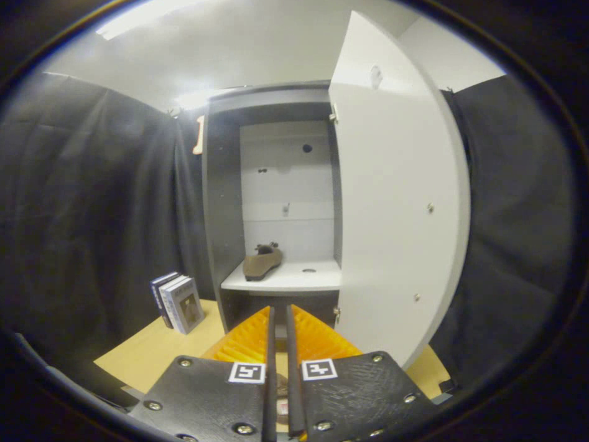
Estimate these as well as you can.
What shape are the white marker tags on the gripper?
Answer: Roughly square
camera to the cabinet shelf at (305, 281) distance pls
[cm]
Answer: Its depth is about 55 cm.
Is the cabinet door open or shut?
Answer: Open
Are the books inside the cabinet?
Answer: No, they are standing on the wooden surface to the left of it.
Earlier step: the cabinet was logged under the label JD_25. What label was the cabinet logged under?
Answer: JD_25
